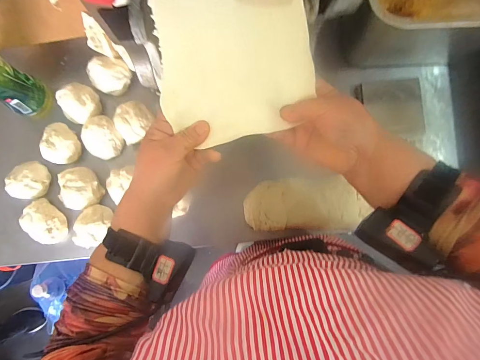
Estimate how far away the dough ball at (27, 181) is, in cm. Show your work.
Edges: (4, 181), (51, 181)
Actual size ≈ 8.2 cm
Apparent size = 51 − 4 = 47 px
Focal length ≈ 300 px
Distance = focal length × actual size ÷ apparent size = 300 × 8.2 ÷ 47 = 52.3 cm
